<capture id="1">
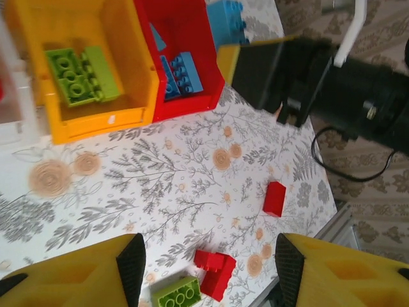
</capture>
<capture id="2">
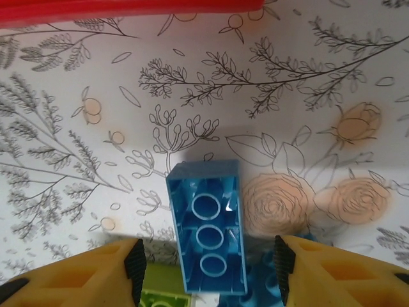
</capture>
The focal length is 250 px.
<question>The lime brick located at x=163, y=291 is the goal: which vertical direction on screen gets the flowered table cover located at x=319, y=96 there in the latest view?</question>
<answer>down</answer>
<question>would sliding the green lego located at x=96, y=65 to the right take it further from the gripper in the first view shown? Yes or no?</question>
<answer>no</answer>
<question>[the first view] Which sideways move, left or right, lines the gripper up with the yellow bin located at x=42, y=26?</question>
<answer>left</answer>
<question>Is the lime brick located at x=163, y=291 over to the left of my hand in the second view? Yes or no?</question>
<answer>yes</answer>
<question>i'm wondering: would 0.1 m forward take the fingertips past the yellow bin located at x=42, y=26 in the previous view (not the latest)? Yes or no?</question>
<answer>no</answer>
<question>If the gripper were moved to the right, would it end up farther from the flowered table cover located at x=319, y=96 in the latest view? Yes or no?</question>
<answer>no</answer>
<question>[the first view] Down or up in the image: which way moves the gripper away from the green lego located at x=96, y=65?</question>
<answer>down</answer>
